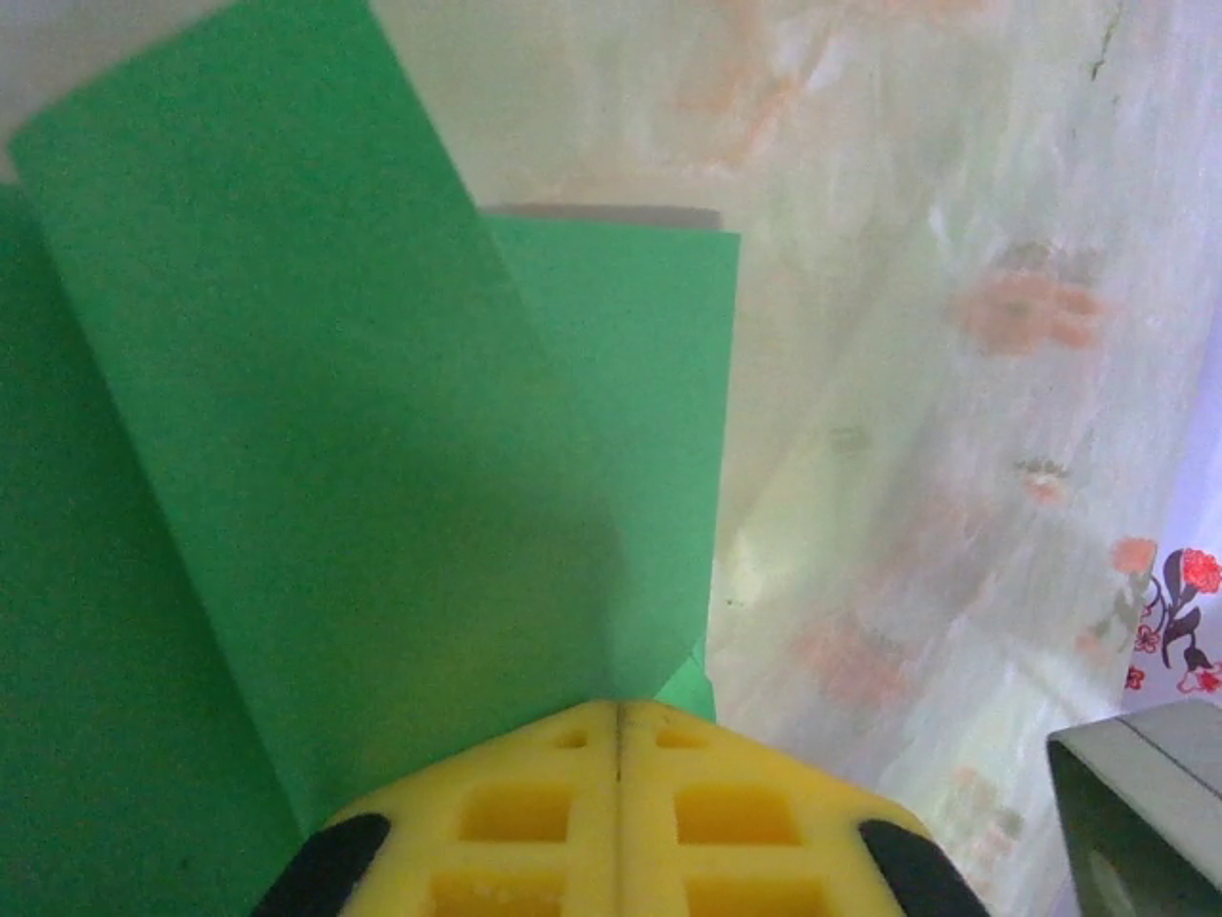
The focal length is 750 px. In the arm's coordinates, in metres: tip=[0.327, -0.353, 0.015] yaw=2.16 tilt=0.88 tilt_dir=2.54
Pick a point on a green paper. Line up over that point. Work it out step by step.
Green paper: at (289, 480)
Spot straight below the gripper: (619, 692)
Error right in the picture: about -0.040 m
Error up in the picture: about 0.035 m
Picture right, in the arm's axes = (cos(yaw), sin(yaw)) = (cos(2.16), sin(2.16)) = (-0.556, 0.831)
Picture up, in the arm's axes = (-sin(yaw), cos(yaw)) = (-0.831, -0.556)
Move = error right * picture right + error up * picture up = -0.040 * (-0.556, 0.831) + 0.035 * (-0.831, -0.556) = (-0.007, -0.053) m
Target = tip + move = (0.327, -0.353) + (-0.007, -0.053) = (0.320, -0.406) m
Distance to move = sqrt((-0.007)^2 + (-0.053)^2) = 0.053 m
Already lined up (within 0.02 m)? 0.053 >= 0.02, so no
